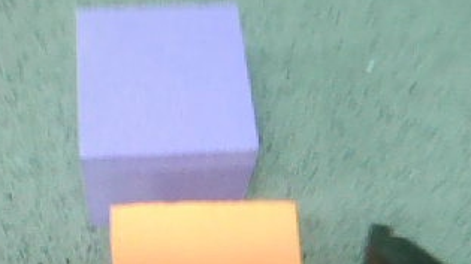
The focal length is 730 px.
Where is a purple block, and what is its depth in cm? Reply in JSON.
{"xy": [165, 105], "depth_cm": 24.8}
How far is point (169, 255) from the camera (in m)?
0.222
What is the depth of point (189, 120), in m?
0.246
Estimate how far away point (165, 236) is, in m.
0.226
